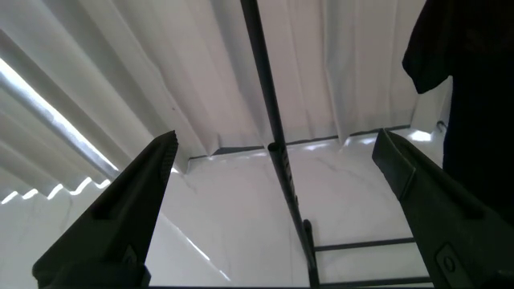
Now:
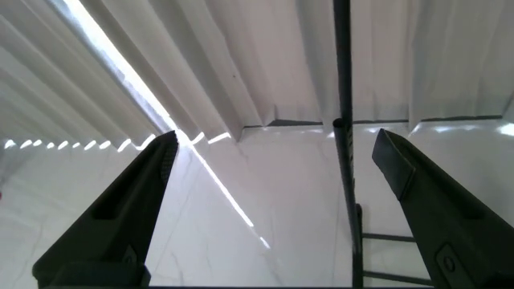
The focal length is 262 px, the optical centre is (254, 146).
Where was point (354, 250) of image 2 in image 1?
[309, 265]
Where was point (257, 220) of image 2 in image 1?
[212, 253]
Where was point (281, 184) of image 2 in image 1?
[232, 211]
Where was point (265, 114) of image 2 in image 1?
[209, 143]
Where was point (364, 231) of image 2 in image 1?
[315, 245]
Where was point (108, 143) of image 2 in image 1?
[34, 191]
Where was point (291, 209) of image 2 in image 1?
[244, 234]
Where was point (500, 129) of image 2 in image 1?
[411, 136]
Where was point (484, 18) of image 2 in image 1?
[382, 48]
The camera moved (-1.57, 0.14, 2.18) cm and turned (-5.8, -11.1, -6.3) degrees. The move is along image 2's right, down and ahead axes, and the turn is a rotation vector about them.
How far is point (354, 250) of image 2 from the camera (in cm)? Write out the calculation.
Same point in image 1: (309, 265)
Lens distortion: small
Without the rotation = (309, 265) rotated by (5.8, 11.1, 6.3) degrees = (349, 248)
Disparity in x = 349 - 354 = -5 px, too small to triangulate
Depth ≈ 91.7 cm
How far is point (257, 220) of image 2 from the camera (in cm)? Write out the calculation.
Same point in image 1: (212, 253)
Lens distortion: small
Without the rotation = (212, 253) rotated by (5.8, 11.1, 6.3) degrees = (254, 220)
Disparity in x = 254 - 257 = -3 px, too small to triangulate
Depth ≈ 120.6 cm
